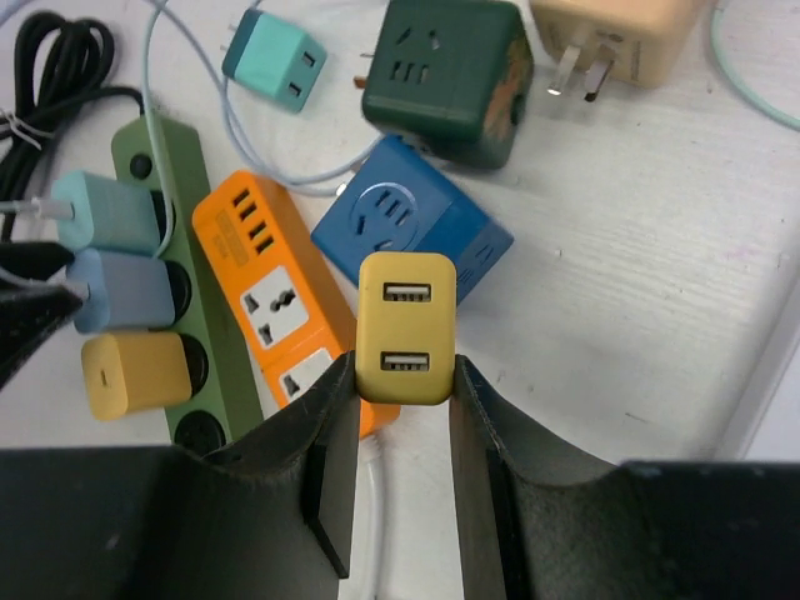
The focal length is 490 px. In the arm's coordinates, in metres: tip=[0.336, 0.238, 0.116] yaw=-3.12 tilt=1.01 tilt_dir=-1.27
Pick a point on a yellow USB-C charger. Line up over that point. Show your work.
Yellow USB-C charger: at (406, 288)
Spot straight below the gripper: (490, 357)
Offset right in the picture ≈ 0.008 m (measured in the arm's xy plane; from this camera angle, the point appears left of the landing spot)
Offset up in the picture ≈ 0.021 m
Picture right, in the arm's axes = (cos(yaw), sin(yaw)) = (cos(-3.12), sin(-3.12)) = (-1.000, -0.022)
Picture up, in the arm's axes = (-sin(yaw), cos(yaw)) = (0.022, -1.000)
Move = offset right * picture right + offset up * picture up = 0.008 * (-1.000, -0.022) + 0.021 * (0.022, -1.000) = (-0.008, -0.021) m
Goal = tip + move = (0.336, 0.238) + (-0.008, -0.021) = (0.328, 0.217) m
Distance to move = sqrt((-0.008)^2 + (-0.021)^2) = 0.022 m
Already lined up (within 0.02 m)? 0.022 >= 0.02, so no
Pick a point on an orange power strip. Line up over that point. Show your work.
Orange power strip: at (288, 303)
Spot straight below the gripper: (490, 357)
Offset right in the picture ≈ -0.099 m
Offset up in the picture ≈ 0.027 m
Picture right, in the arm's axes = (cos(yaw), sin(yaw)) = (cos(-3.12), sin(-3.12)) = (-1.000, -0.022)
Picture up, in the arm's axes = (-sin(yaw), cos(yaw)) = (0.022, -1.000)
Move = offset right * picture right + offset up * picture up = -0.099 * (-1.000, -0.022) + 0.027 * (0.022, -1.000) = (0.100, -0.025) m
Goal = tip + move = (0.336, 0.238) + (0.100, -0.025) = (0.436, 0.213) m
Distance to move = sqrt(0.100^2 + (-0.025)^2) = 0.103 m
Already lined up (within 0.02 m)? 0.103 >= 0.02, so no
